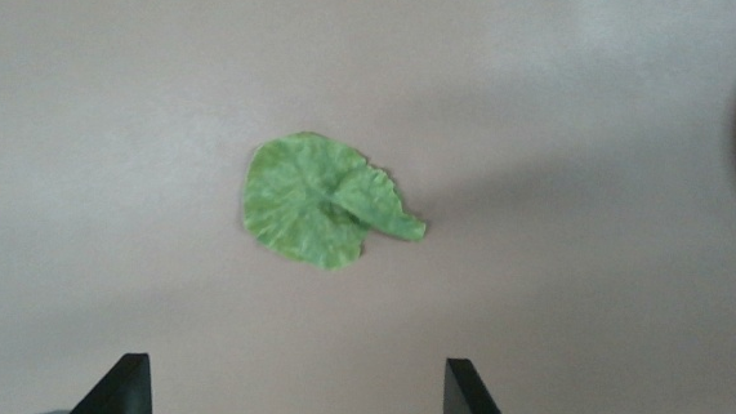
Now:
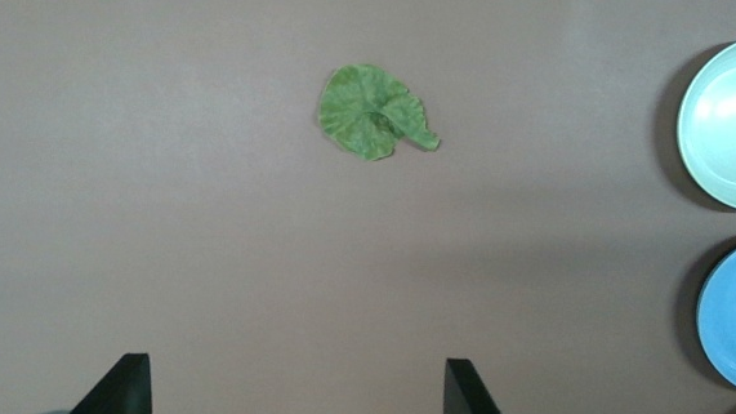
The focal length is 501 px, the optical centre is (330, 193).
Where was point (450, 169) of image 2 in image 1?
[448, 261]
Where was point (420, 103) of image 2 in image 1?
[388, 176]
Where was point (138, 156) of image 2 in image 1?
[2, 318]
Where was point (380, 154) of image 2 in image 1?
[344, 260]
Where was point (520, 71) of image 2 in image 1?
[526, 103]
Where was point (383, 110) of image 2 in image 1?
[335, 197]
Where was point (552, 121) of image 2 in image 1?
[585, 167]
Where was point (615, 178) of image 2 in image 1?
[689, 233]
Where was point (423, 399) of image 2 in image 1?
out of view
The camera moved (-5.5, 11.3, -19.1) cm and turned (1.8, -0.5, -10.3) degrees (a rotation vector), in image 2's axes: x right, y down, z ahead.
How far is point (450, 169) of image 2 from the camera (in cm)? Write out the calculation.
Same point in image 1: (448, 261)
Lens distortion: small
Corrected for the turn = (448, 261) rotated by (-1.8, 0.5, 10.3) degrees = (438, 298)
Shift in y = 298 - 169 = 129 px
Pixels from centre = 298 - 193 = 105 px
Depth = (focal length * move down - pixels from centre * move ahead) / shift = (501 * 11.3 - 105 * (-19.1)) / 129 = (5661.3 - (-2005.5)) / 129 = 7666.8 / 129 = 59.4 cm
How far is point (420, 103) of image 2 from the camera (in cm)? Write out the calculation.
Same point in image 1: (388, 176)
Lens distortion: small
Corrected for the turn = (388, 176) rotated by (-1.8, 0.5, 10.3) degrees = (393, 203)
Shift in y = 203 - 103 = 100 px
Pixels from centre = 203 - 193 = 10 px
Depth = (focal length * move down - pixels from centre * move ahead) / shift = (501 * 11.3 - 10 * (-19.1)) / 100 = (5661.3 - (-191)) / 100 = 5852.3 / 100 = 58.5 cm
